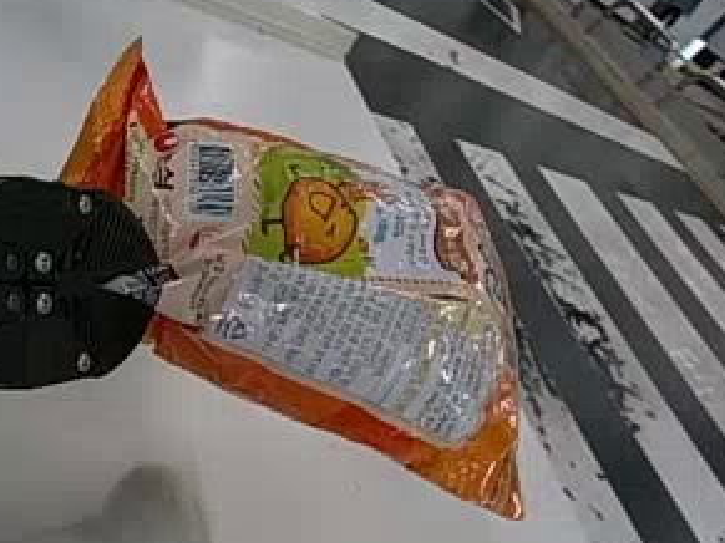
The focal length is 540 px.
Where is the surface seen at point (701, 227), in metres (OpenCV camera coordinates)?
(2.787, -0.360, 4.681)

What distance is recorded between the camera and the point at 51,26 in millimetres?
482

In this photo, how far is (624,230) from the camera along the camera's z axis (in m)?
3.537

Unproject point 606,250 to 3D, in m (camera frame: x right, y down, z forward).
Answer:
(1.367, -0.119, 3.158)

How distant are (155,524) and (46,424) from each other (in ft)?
0.261

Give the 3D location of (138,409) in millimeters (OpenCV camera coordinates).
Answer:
(-133, 82, 310)

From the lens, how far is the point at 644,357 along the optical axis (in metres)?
2.558

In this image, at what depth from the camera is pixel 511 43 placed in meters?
5.151

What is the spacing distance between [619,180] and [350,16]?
2.383 meters

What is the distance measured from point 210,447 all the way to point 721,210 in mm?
6386

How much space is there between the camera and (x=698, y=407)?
2.558m

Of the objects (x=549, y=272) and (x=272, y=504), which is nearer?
(x=272, y=504)

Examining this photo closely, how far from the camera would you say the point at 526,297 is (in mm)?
2290

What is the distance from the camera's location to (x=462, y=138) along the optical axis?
2.997m

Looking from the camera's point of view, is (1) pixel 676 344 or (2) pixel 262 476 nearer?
(2) pixel 262 476

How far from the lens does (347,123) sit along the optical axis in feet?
2.260

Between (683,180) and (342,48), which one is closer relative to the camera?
(342,48)

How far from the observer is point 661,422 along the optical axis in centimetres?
227.3

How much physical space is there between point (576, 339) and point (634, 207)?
2.114m

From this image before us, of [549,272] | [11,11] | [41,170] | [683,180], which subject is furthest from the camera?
[683,180]

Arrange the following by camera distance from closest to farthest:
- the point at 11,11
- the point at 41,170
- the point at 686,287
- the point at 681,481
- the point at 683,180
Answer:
the point at 41,170 < the point at 11,11 < the point at 681,481 < the point at 686,287 < the point at 683,180

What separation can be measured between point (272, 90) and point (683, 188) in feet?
18.437

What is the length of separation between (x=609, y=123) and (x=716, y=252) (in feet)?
5.158
